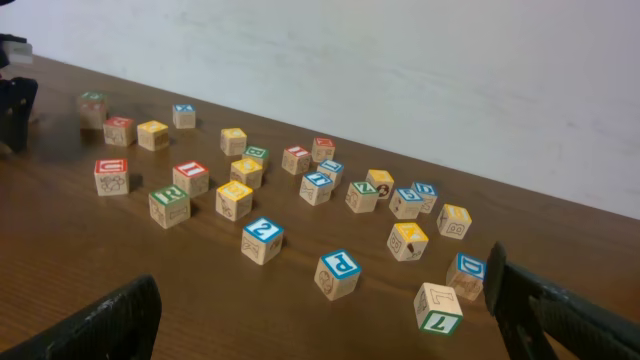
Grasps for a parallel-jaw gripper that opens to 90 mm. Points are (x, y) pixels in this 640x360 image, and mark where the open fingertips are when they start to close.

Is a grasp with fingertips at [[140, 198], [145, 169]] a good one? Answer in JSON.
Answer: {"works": false, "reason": "slips"}

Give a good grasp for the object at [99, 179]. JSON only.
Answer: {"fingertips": [[87, 186], [140, 181]]}

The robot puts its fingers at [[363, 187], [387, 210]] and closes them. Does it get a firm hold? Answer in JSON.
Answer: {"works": false, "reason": "slips"}

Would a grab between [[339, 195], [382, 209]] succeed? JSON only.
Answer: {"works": true}

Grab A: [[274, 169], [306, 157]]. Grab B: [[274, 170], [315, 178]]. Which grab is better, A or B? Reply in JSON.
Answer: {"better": "A", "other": "slips"}

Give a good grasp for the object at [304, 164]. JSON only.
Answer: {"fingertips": [[275, 161], [315, 168]]}

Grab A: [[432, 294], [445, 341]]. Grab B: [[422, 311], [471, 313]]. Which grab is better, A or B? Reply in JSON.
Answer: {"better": "A", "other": "finger_hits_object"}

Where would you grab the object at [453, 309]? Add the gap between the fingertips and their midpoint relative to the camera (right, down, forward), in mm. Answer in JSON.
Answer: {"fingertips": [[403, 323], [468, 332]], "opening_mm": 62, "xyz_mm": [106, 133, 288]}

